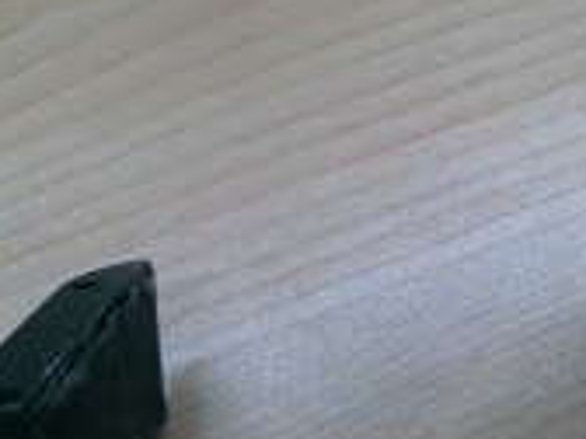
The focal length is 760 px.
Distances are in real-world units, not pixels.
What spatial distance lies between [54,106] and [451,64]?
0.233 feet

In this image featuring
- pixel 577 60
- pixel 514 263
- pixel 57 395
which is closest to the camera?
pixel 57 395

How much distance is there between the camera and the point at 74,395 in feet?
0.225

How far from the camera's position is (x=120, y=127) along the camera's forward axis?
13.3 centimetres

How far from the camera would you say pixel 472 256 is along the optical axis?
116 mm

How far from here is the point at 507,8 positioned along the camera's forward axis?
14.5 centimetres

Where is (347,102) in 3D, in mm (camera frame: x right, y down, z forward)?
(10, -20, 134)

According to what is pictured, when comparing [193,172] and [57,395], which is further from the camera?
[193,172]

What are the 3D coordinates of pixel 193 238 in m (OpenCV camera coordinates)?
(-0.015, 0.003, 0.120)

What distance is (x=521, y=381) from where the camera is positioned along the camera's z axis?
10.4 centimetres

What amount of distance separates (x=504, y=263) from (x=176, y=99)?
64 millimetres

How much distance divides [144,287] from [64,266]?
0.037 metres

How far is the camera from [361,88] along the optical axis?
13.5cm

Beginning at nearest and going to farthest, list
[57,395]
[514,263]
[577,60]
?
[57,395] < [514,263] < [577,60]

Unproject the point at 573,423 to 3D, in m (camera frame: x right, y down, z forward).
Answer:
(0.039, 0.028, 0.100)

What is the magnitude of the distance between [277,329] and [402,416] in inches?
0.88

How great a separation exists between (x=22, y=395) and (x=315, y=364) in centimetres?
5.1

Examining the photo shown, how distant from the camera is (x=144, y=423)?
0.284 feet

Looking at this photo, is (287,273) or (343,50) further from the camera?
(343,50)

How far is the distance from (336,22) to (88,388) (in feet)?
0.311

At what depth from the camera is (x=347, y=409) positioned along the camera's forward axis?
103mm

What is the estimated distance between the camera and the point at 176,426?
104 millimetres
